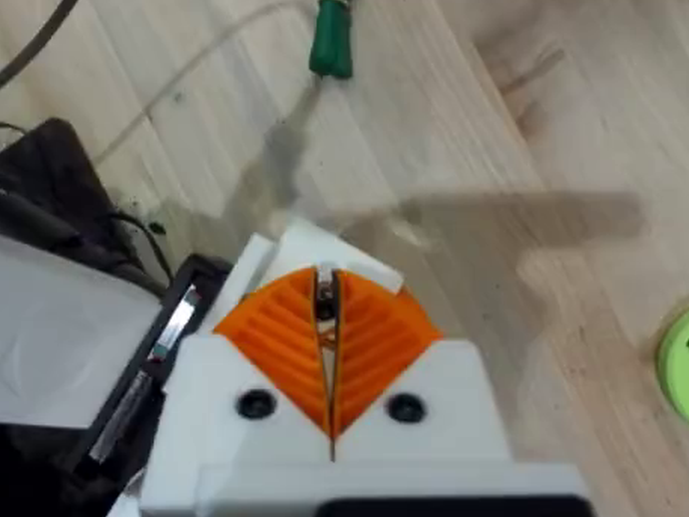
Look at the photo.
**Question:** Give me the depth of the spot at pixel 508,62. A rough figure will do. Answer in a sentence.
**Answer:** From the look of it, the spot at pixel 508,62 is 37 centimetres from the camera.

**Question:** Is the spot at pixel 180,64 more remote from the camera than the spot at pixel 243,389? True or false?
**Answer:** True.

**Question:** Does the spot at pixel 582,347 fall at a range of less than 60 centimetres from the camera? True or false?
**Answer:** True.

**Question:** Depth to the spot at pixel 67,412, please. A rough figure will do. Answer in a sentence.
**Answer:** The spot at pixel 67,412 is at a depth of 19 centimetres.

